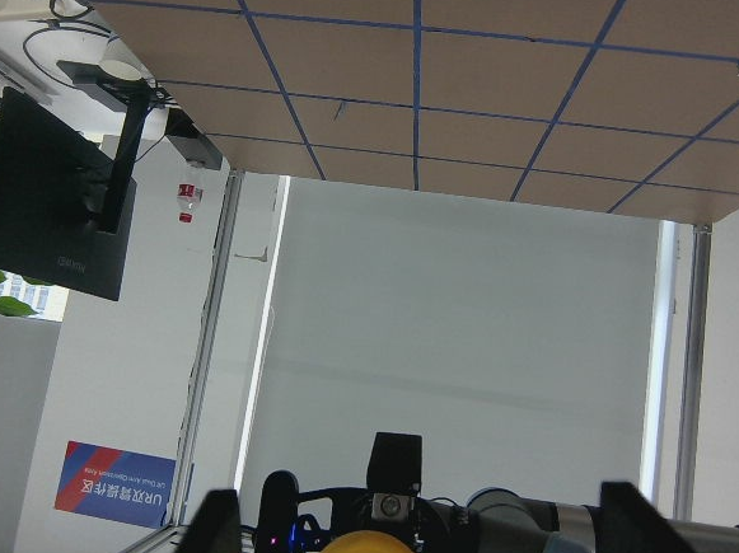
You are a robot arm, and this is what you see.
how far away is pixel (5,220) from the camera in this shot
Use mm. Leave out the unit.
1052
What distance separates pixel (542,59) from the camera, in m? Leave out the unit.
0.845
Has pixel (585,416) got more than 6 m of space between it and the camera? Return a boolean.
false
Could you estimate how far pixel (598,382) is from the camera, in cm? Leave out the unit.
248.8
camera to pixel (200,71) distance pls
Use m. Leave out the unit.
1.030
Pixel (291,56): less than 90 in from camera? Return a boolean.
true
